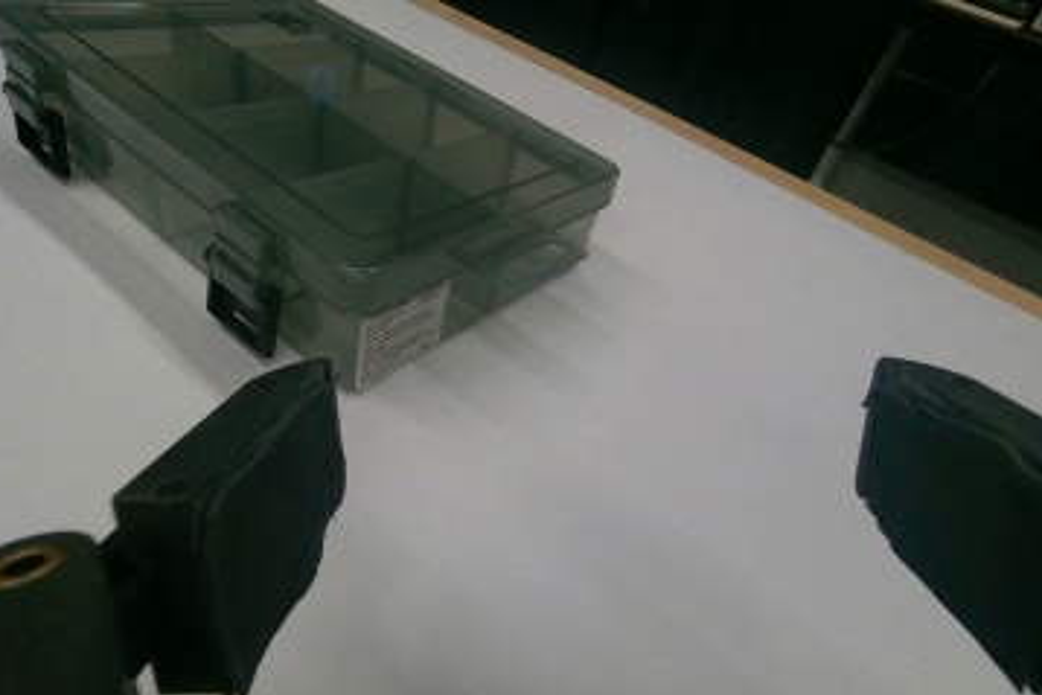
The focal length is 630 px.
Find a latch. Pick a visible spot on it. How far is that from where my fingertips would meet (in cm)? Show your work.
Where the fingertips would meet: at (593, 397), depth ≈ 11.2 cm
Latch: at (245, 271), depth ≈ 18.0 cm
Forward = object depth - fingertip depth = 18.0 - 11.2 = 6.8 cm
Right of the fingertips ≈ -9.4 cm
Down from the fingertips ≈ -3.1 cm
Distance = √(forward² + right² + down²) = √(6.8² + (-9.4)² + (-3.1)²) = 12.0 cm
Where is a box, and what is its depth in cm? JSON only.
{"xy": [138, 85], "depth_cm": 21.0}
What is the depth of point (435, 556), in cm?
16.2
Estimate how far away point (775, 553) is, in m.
0.193
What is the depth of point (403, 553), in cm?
16.1
